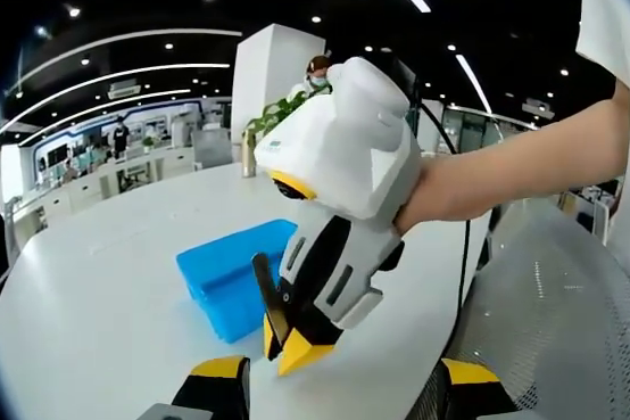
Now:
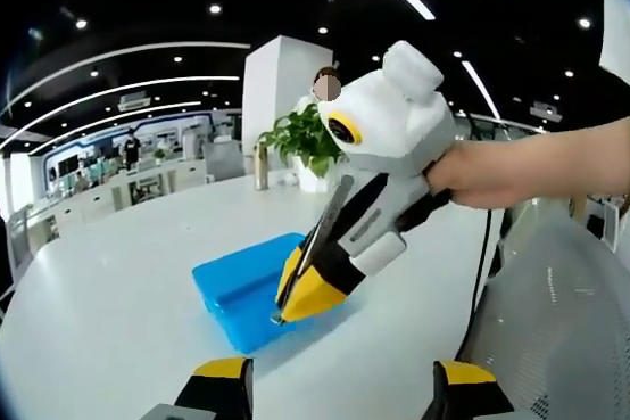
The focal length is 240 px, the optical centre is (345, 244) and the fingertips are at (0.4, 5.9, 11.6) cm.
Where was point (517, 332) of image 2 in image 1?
[506, 326]
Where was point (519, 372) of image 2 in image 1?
[509, 366]
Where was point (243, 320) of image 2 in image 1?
[228, 307]
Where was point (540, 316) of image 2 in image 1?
[529, 311]
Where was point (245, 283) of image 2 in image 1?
[229, 271]
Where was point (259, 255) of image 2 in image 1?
[244, 242]
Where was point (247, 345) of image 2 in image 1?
[232, 333]
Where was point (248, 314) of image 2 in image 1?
[233, 301]
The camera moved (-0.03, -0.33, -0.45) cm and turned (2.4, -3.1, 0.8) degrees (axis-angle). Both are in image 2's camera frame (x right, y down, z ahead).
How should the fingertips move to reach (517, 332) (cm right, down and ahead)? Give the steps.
In image 1: (506, 326)
Lens distortion: too large to triangulate
Depth by eye: about 20.2 cm
Right of the camera: about 19.0 cm
Down from the camera: about 9.7 cm
Offset = (right, down, depth) - fingertips = (19.0, 9.7, 20.2) - (0.4, 5.9, 11.6) = (18.6, 3.8, 8.6) cm
Between the fingers? no
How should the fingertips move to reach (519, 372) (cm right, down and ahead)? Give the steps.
In image 1: (509, 366)
Lens distortion: too large to triangulate
Depth by eye: about 16.1 cm
Right of the camera: about 16.6 cm
Down from the camera: about 12.3 cm
Offset = (right, down, depth) - fingertips = (16.6, 12.3, 16.1) - (0.4, 5.9, 11.6) = (16.2, 6.4, 4.5) cm
Between the fingers? no
